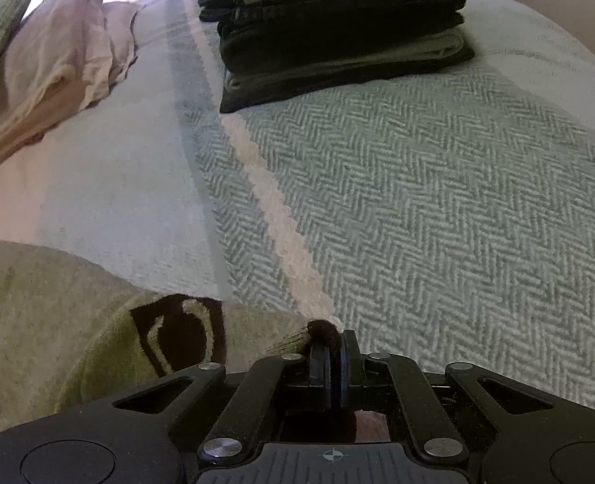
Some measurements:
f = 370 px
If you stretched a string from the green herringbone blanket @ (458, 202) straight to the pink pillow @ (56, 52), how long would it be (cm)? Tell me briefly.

It comes to 63 cm.

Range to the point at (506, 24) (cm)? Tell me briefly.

Looks like 42 cm.

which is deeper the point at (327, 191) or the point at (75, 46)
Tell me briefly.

The point at (75, 46) sits farther back.

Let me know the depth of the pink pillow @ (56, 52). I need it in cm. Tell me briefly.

It's roughly 47 cm from the lens.

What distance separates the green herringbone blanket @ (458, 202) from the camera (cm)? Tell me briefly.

27 cm or so.

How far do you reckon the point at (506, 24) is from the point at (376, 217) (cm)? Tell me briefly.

It's about 40 cm.

